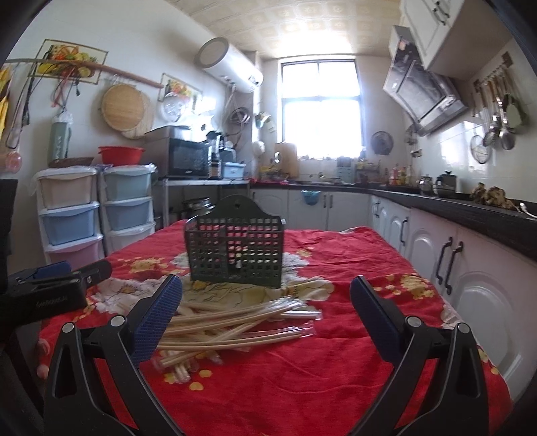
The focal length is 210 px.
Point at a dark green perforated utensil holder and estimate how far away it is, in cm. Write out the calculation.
Location: (237, 252)
Edge pixels: (184, 235), (283, 243)
Span in pixels = √((283 - 184)² + (243 - 235)²) = 99 px
Physical span ≈ 17.3 cm
Distance = focal length × physical span / span in pixels = 210 × 17.3 / 99 = 36.7 cm
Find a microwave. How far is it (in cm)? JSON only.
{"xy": [188, 157], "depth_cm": 129.5}
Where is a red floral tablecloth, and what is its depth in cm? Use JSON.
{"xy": [302, 369], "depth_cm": 17.1}
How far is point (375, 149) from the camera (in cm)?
213.8
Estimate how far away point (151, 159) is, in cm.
118.5
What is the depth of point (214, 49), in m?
1.467
